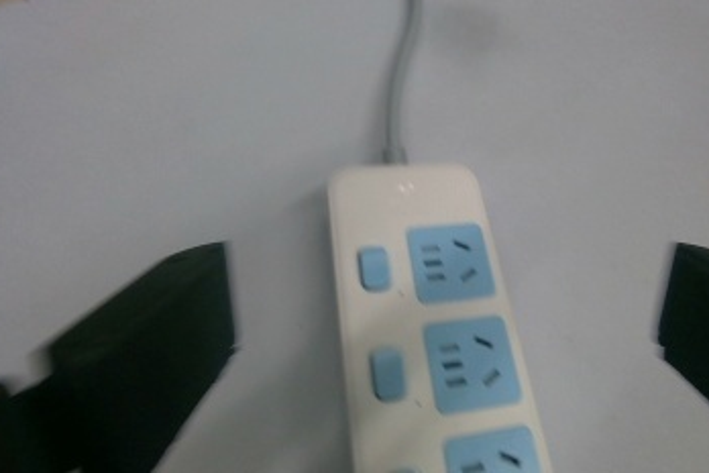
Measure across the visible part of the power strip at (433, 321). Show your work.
Actual span ≈ 6.9 cm
Edges: (341, 330), (510, 314)
Apparent span = √((510 − 341)² + (330 − 314)²) = 170 px
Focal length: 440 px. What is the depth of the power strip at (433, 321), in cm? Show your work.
Depth = focal length × actual span ÷ apparent span = 440 × 6.9 ÷ 170 = 17.9 cm
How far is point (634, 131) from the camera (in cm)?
27.8
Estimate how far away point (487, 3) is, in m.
0.310
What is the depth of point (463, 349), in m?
0.173
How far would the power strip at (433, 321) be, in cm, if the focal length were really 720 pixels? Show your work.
Depth = focal length × actual span ÷ apparent span = 720 × 6.9 ÷ 170 = 29.2 cm
